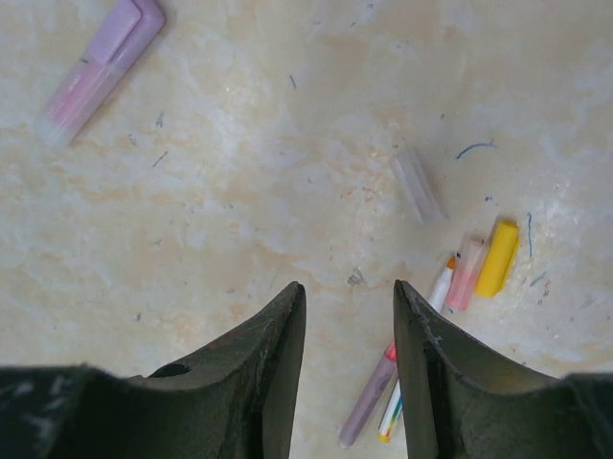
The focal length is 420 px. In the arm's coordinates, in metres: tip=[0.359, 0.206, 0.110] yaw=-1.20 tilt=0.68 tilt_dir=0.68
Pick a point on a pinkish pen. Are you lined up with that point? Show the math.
Pinkish pen: at (130, 28)
Spot straight below the gripper: (390, 233)
Offset right in the image ≈ -0.145 m
Offset up in the image ≈ 0.111 m
Image right, in the arm's axes = (cos(yaw), sin(yaw)) = (cos(-1.20), sin(-1.20)) = (0.362, -0.932)
Image up, in the arm's axes = (-sin(yaw), cos(yaw)) = (0.932, 0.362)
Move = offset right × image right + offset up × image up = -0.145 × (0.362, -0.932) + 0.111 × (0.932, 0.362) = (0.051, 0.175) m
New position = tip + move = (0.359, 0.206) + (0.051, 0.175) = (0.410, 0.381) m
Distance to move = √(0.051² + 0.175²) = 0.182 m
Lined up (within 0.02 m)? 0.182 ≥ 0.02, so no
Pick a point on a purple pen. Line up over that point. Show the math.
Purple pen: at (386, 365)
Spot straight below the gripper: (390, 233)
Offset right in the image ≈ 0.001 m
Offset up in the image ≈ -0.083 m
Image right, in the arm's axes = (cos(yaw), sin(yaw)) = (cos(-1.20), sin(-1.20)) = (0.362, -0.932)
Image up, in the arm's axes = (-sin(yaw), cos(yaw)) = (0.932, 0.362)
Move = offset right × image right + offset up × image up = 0.001 × (0.362, -0.932) + (-0.083) × (0.932, 0.362) = (-0.077, -0.031) m
New position = tip + move = (0.359, 0.206) + (-0.077, -0.031) = (0.282, 0.175) m
Distance to move = √((-0.077)² + (-0.031)²) = 0.083 m
Already lined up (within 0.02 m)? 0.083 ≥ 0.02, so no
